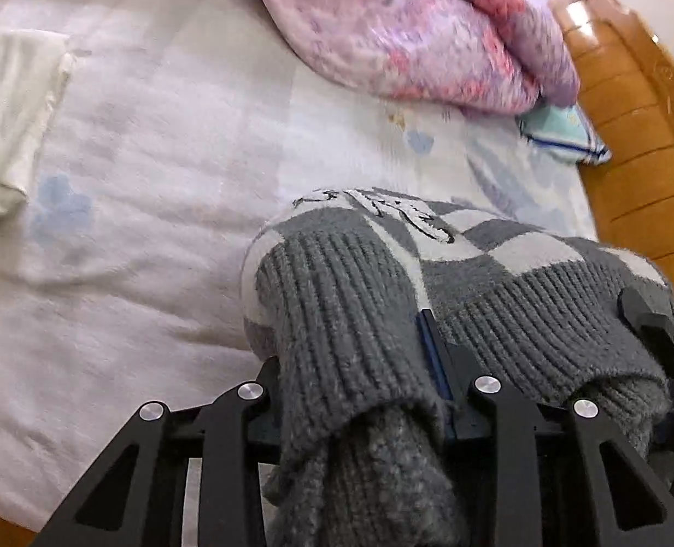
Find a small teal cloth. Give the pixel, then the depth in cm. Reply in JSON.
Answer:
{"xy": [564, 135], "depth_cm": 82.4}

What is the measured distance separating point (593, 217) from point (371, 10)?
0.994m

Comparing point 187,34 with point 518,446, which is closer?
point 518,446

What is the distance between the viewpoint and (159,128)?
1.155 ft

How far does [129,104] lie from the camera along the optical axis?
329 mm

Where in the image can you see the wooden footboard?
(668, 162)

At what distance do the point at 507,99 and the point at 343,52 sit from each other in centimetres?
42.8

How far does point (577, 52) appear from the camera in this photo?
0.899m

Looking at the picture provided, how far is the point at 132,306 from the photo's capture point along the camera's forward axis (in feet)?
1.007

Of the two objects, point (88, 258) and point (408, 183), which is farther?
point (408, 183)

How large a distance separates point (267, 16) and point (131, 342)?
571mm

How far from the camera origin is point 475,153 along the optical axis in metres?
0.628

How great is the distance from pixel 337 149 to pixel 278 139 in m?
0.092

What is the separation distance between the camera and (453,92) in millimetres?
592

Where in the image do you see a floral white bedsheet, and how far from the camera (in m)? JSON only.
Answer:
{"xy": [176, 162], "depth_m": 0.358}

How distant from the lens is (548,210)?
0.729 m

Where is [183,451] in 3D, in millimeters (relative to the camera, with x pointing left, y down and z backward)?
(40, 46, -70)

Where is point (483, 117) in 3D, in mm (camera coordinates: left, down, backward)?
(-354, -376, -690)

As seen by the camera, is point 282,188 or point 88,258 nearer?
point 88,258

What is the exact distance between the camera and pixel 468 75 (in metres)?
0.578
